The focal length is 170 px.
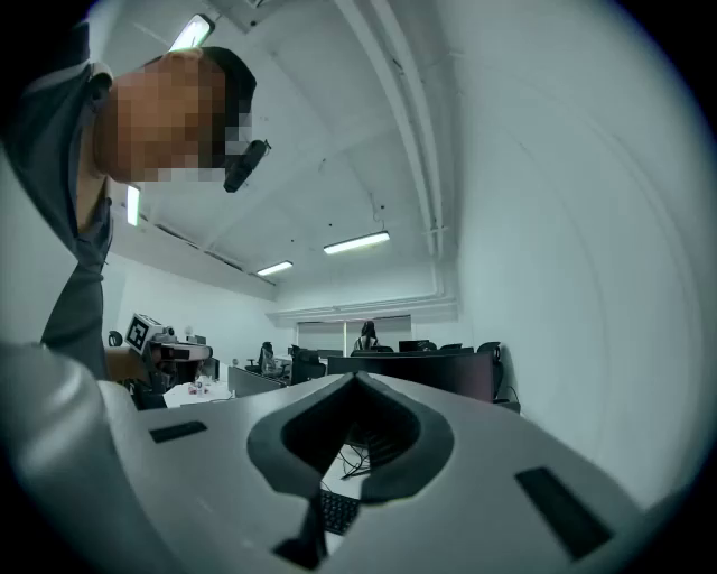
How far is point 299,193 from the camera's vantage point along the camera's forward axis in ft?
7.814

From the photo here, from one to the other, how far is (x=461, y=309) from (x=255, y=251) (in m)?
4.935

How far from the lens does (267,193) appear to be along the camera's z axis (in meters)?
2.284

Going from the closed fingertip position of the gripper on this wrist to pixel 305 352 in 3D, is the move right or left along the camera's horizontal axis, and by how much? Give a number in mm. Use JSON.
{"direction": "left", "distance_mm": 678}

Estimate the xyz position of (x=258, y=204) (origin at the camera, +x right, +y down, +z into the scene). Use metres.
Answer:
(-1.704, -1.436, 2.499)

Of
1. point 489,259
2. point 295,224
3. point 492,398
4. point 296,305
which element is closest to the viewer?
point 492,398

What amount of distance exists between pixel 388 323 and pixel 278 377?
2.759m

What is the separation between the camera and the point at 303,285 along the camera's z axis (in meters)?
4.732

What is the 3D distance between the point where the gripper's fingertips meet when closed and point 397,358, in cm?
53.1

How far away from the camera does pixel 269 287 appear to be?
5395 millimetres

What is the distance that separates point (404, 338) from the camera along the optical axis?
3.601 meters

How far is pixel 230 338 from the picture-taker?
12.600 ft

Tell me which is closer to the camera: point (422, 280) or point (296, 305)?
point (422, 280)

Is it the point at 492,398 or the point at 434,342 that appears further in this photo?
the point at 434,342

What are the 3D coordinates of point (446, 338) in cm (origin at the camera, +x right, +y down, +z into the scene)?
(180.7, 101.5, 312.8)

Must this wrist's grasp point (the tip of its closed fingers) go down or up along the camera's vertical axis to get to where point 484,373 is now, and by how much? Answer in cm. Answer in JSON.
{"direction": "down", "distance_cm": 22.0}

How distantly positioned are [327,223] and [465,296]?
2833 mm

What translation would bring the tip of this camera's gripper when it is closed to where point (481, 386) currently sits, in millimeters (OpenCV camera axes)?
(400, 259, 315)

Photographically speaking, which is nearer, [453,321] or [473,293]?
[473,293]

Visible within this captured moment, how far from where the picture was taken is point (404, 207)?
2.602 meters

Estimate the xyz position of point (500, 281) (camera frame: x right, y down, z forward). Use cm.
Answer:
(118.9, -5.0, 116.4)

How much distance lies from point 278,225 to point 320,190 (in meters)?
1.278

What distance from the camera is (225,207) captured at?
2444 mm

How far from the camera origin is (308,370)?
200.2 cm

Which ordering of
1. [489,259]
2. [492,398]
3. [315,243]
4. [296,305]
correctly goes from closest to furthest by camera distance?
[492,398] < [489,259] < [315,243] < [296,305]

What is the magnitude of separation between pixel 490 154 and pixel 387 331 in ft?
11.745

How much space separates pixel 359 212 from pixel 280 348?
180.24 inches
